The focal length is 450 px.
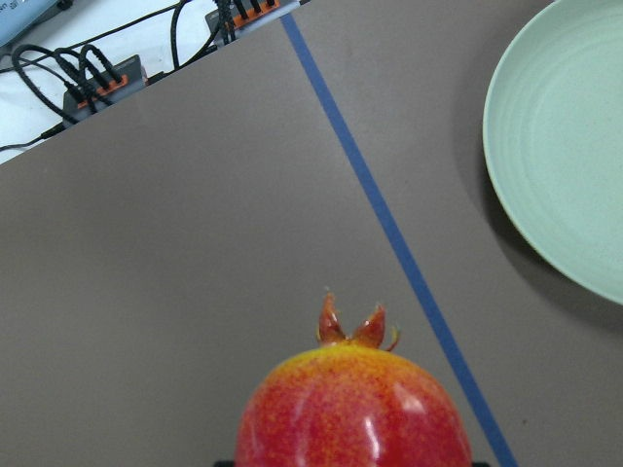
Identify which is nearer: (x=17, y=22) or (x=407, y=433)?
(x=407, y=433)

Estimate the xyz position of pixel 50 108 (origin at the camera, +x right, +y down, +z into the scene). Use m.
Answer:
(-0.276, -0.130, 0.472)

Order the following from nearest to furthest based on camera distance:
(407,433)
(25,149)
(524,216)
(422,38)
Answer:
(407,433), (524,216), (422,38), (25,149)

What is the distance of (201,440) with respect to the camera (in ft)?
1.02

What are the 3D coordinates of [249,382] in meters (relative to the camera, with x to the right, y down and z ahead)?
(-0.044, 0.106, 0.315)

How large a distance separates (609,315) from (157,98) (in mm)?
370

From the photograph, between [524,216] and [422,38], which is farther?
[422,38]

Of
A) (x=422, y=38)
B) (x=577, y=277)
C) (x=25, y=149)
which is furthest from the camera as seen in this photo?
(x=25, y=149)

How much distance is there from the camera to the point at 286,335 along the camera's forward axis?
0.32m

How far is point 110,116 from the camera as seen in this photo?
0.37 m

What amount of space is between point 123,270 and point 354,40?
25.5cm

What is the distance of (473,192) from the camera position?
31.9cm

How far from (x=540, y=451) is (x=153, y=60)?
49.6cm

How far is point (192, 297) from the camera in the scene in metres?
0.33

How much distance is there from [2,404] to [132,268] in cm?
14.1

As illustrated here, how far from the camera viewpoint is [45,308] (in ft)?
1.14

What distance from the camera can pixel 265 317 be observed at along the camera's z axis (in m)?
0.32

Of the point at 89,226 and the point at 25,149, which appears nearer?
the point at 89,226

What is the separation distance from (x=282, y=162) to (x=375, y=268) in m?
0.11

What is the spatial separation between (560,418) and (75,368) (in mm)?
339

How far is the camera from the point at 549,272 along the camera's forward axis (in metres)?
0.30

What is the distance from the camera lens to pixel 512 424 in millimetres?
288

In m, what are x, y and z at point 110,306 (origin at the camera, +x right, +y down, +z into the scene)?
(-0.152, 0.057, 0.340)
